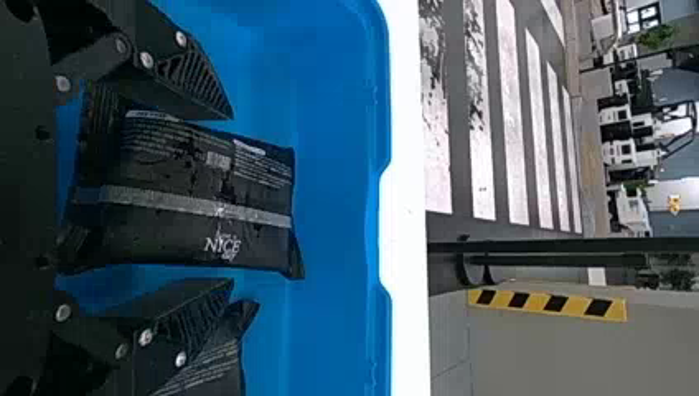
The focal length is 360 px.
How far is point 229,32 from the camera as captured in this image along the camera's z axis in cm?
24.3

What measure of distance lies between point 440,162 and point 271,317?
1.978 meters

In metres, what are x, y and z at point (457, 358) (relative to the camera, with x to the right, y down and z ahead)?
(0.585, 0.922, 2.023)

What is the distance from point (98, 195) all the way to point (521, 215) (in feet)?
11.307

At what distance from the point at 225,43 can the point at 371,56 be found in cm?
10.0

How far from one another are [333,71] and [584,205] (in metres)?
6.441

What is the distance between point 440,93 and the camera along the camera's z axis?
2206mm

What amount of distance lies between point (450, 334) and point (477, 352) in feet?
0.886

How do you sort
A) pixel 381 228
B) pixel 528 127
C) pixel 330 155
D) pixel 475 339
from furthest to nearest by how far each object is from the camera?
pixel 528 127 > pixel 475 339 > pixel 381 228 > pixel 330 155

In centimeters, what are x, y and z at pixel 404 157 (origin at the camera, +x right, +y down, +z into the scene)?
(5.6, -4.3, 39.9)

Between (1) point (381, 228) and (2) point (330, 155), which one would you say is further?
(1) point (381, 228)

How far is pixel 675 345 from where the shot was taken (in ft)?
5.095

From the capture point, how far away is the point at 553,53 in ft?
16.349

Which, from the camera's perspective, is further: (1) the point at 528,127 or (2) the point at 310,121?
(1) the point at 528,127

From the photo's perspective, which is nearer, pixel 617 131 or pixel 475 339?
pixel 475 339

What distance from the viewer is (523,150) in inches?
134.80

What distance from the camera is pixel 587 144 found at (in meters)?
5.682

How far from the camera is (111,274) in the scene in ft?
0.570

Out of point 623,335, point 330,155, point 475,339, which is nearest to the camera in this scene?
point 330,155

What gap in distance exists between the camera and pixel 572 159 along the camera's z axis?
5.353 m

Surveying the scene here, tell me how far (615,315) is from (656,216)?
634.8 cm

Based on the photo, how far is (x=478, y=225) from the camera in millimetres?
2448

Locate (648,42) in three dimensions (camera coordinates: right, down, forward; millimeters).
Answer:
(5482, -2882, 6616)
